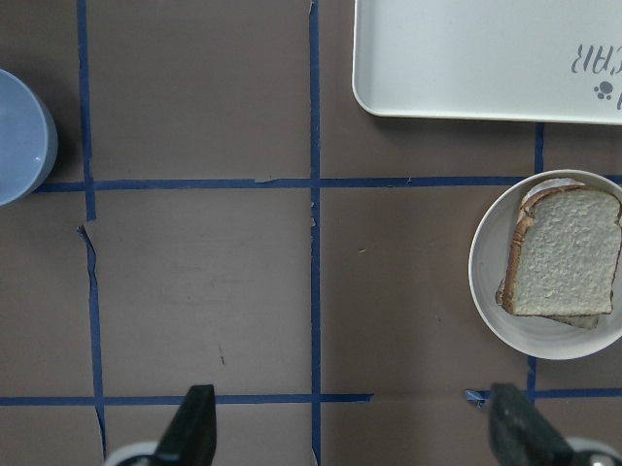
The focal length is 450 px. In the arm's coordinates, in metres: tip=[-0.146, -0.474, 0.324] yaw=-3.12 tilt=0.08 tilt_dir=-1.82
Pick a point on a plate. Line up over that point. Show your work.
Plate: at (545, 339)
Where the gripper would land: (321, 277)
Error right in the image ≈ 0.240 m
Error up in the image ≈ -0.071 m
Image right, in the arm's axes = (cos(yaw), sin(yaw)) = (cos(-3.12), sin(-3.12)) = (-1.000, -0.022)
Image up, in the arm's axes = (-sin(yaw), cos(yaw)) = (0.022, -1.000)
Move = error right × image right + error up × image up = 0.240 × (-1.000, -0.022) + (-0.071) × (0.022, -1.000) = (-0.242, 0.066) m
Target = tip + move = (-0.146, -0.474) + (-0.242, 0.066) = (-0.388, -0.408) m
Length of the move = √((-0.242)² + 0.066²) = 0.251 m
Lined up before the move (within 0.02 m)? 0.251 ≥ 0.02, so no
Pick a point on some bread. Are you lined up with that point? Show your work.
Bread: at (567, 240)
Where the gripper would land: (321, 277)
Error right in the image ≈ 0.241 m
Error up in the image ≈ 0.037 m
Image right, in the arm's axes = (cos(yaw), sin(yaw)) = (cos(-3.12), sin(-3.12)) = (-1.000, -0.022)
Image up, in the arm's axes = (-sin(yaw), cos(yaw)) = (0.022, -1.000)
Move = error right × image right + error up × image up = 0.241 × (-1.000, -0.022) + 0.037 × (0.022, -1.000) = (-0.240, -0.042) m
Target = tip + move = (-0.146, -0.474) + (-0.240, -0.042) = (-0.386, -0.516) m
Length of the move = √((-0.240)² + (-0.042)²) = 0.244 m
Lined up (within 0.02 m)? 0.244 ≥ 0.02, so no
